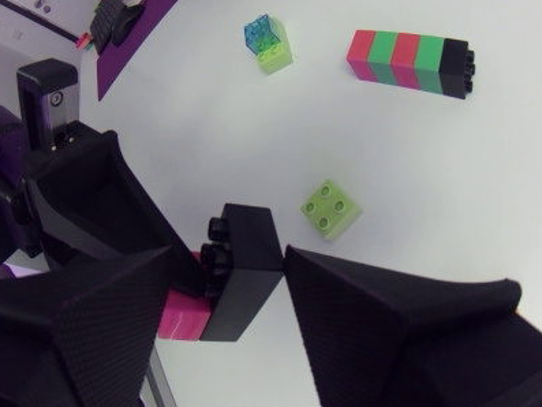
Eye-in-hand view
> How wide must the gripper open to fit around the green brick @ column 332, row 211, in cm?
3.5cm
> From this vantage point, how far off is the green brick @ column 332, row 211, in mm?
206mm
